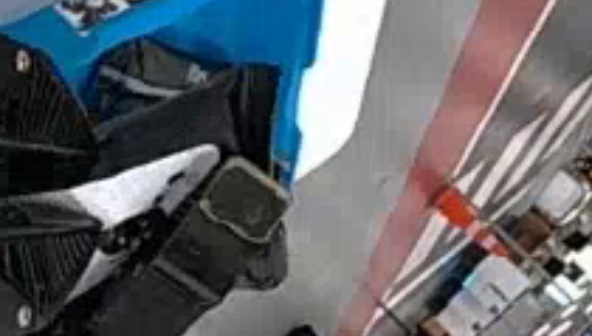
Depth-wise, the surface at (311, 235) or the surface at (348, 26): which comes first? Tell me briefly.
The surface at (348, 26), by the look of it.

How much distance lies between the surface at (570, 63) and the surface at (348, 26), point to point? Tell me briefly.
About 4.70 metres, straight-line.

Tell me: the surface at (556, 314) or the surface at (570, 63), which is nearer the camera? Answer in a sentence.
The surface at (570, 63) is nearer the lens.

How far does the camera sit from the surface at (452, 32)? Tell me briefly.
2.92 metres, roughly.

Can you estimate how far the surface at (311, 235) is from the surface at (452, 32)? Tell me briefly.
Estimated: 1.43 metres.

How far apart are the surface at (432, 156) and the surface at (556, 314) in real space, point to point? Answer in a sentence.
It's about 5.59 metres.

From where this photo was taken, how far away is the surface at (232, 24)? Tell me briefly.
Roughly 0.48 metres from the viewpoint.

